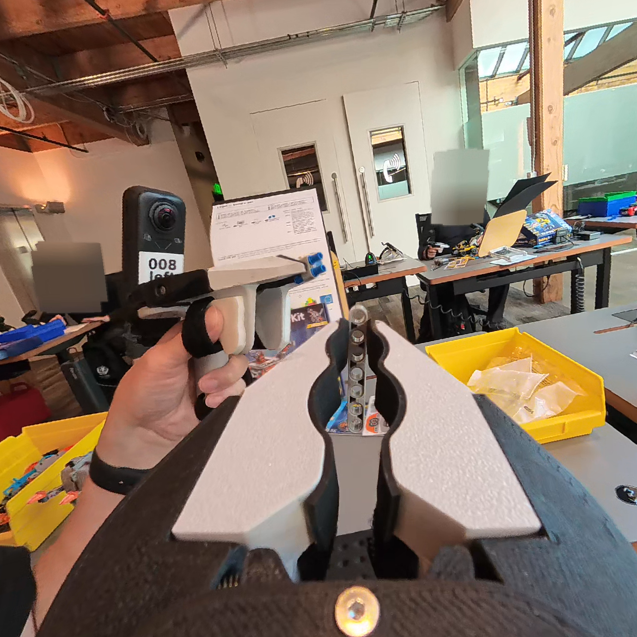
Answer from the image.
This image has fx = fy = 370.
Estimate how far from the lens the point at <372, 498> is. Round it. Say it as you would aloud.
Two feet

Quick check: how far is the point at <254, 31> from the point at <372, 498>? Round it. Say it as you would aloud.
Seventeen feet

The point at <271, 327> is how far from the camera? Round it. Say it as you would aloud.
One foot

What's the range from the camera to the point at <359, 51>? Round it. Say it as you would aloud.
Fifteen feet

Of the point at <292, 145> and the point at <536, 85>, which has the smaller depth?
The point at <536, 85>

